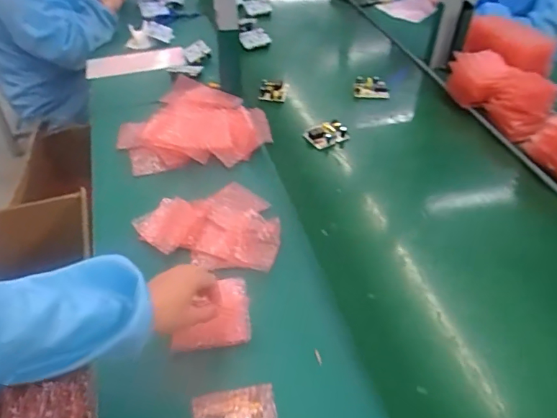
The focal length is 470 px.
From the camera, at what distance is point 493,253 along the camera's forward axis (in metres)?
1.081

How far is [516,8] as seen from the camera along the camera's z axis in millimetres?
1326

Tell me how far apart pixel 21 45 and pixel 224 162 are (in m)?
0.763

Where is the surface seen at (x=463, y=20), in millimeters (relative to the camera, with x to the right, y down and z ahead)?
(410, -418, 1047)

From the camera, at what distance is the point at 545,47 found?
3.462 ft

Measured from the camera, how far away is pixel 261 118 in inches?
38.60

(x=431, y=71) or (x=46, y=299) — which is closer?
(x=46, y=299)

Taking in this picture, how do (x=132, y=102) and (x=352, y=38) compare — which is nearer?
(x=132, y=102)

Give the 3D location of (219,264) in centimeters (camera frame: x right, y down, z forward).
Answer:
(-9.4, 8.9, 75.4)

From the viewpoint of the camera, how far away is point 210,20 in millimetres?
1348

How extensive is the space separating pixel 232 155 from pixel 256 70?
1.864 ft

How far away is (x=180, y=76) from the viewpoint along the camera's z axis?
1.121m

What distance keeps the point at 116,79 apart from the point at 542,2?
1.140m

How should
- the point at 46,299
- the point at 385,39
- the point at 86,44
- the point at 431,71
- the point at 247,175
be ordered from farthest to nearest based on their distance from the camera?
the point at 385,39 → the point at 86,44 → the point at 431,71 → the point at 247,175 → the point at 46,299

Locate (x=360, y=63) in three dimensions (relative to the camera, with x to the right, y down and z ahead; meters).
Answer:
(0.246, -0.432, 1.405)

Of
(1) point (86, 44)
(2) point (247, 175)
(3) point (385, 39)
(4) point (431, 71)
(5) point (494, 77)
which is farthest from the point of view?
(3) point (385, 39)

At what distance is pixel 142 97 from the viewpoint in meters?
1.128

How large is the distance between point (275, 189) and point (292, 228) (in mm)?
97

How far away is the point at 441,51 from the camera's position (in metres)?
1.150

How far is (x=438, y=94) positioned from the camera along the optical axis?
115.1cm

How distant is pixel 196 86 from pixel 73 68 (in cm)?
41.3

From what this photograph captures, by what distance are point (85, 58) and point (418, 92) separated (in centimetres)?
87.9

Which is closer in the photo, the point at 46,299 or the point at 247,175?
the point at 46,299
